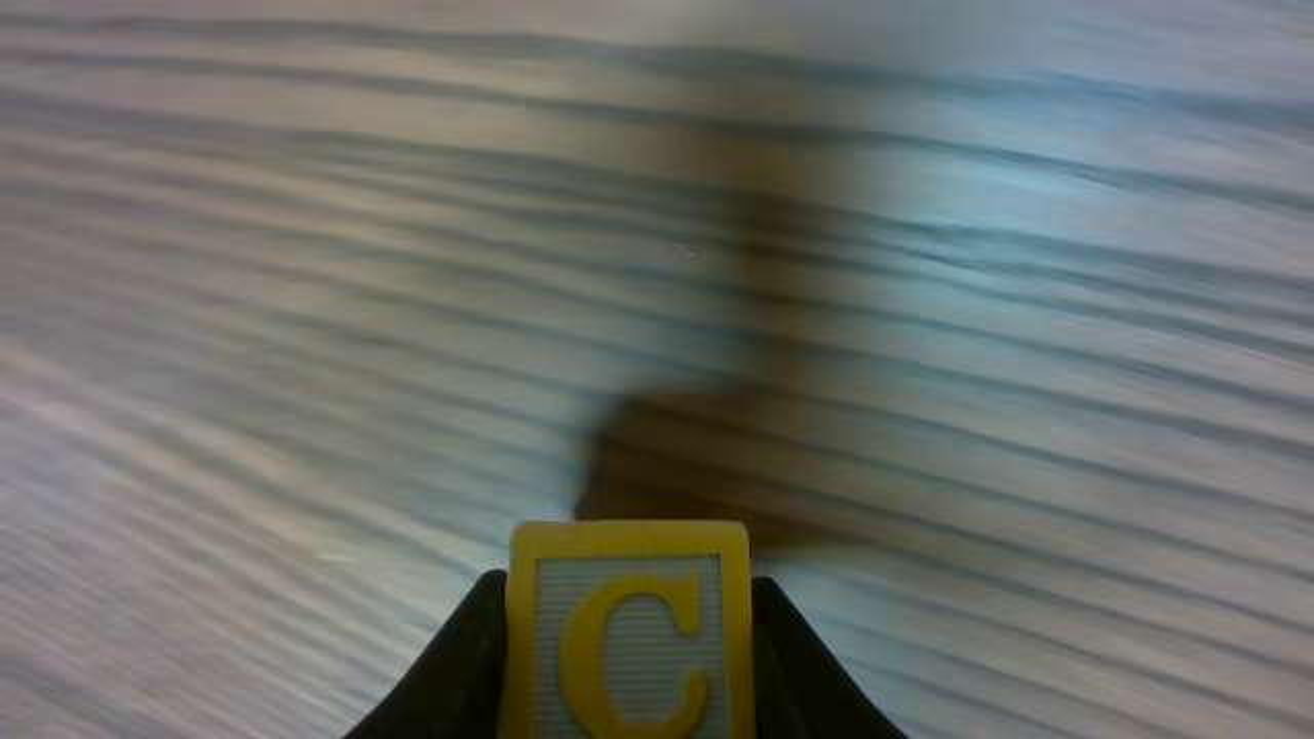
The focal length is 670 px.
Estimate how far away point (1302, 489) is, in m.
0.091
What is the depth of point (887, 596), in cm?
10.6
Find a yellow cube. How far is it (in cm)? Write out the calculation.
Position in the image: (627, 588)
Edge pixels: (508, 630), (750, 630)
Apparent size = 750 - 508 = 242 px
Physical size ≈ 2.9 cm
Depth = focal length × physical size / apparent size = 670 × 2.9 / 242 = 8.0 cm
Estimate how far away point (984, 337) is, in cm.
9.6
